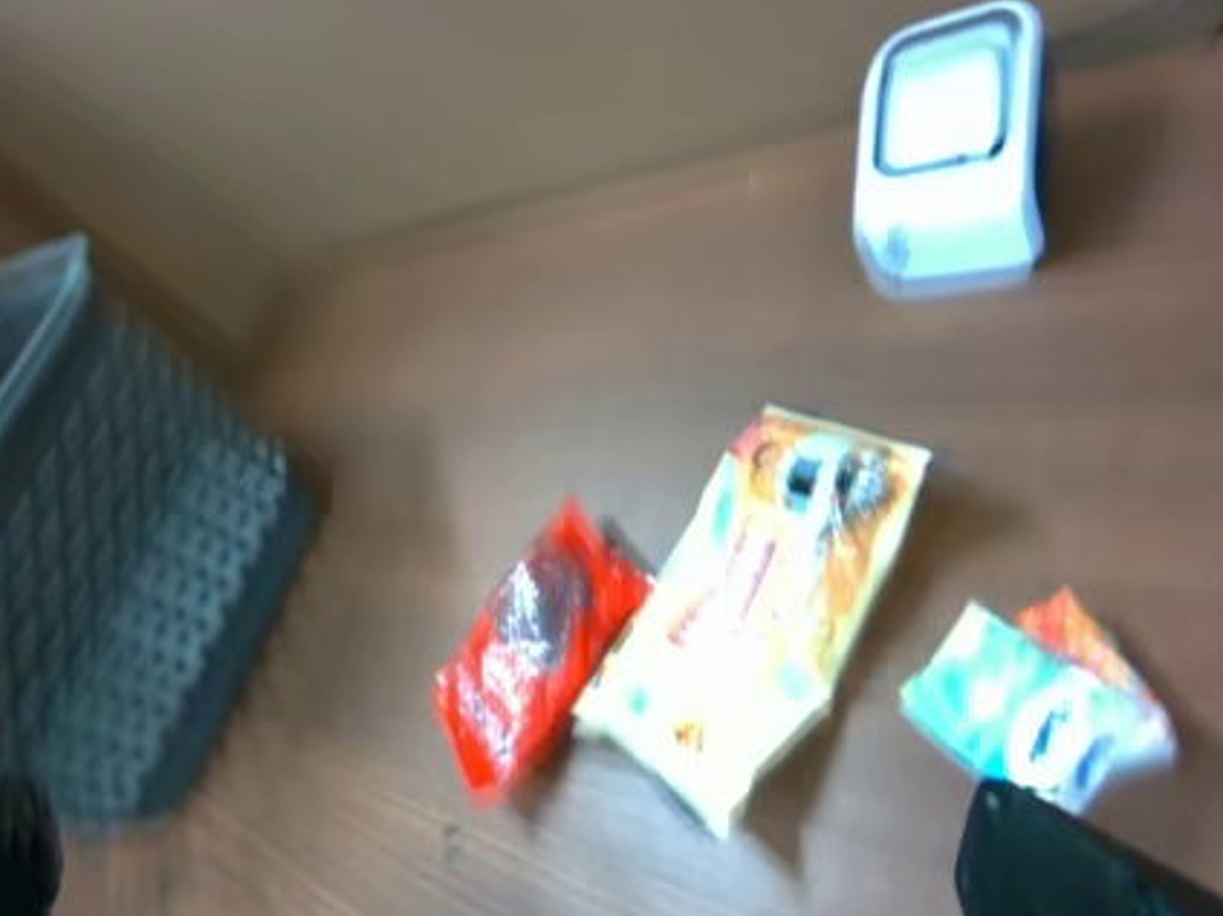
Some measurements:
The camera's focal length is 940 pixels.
left or right: which way does the small white box-shaped scanner go to reach the yellow packet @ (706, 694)?
=> left
Is the width of the yellow packet small enough for fingers that open to 70 mm?
=> no
On the screen, which way vertically is the yellow packet from the small white box-shaped scanner? Up or down?
=> down
Is the width of the small white box-shaped scanner shorter than 200 mm?
=> yes
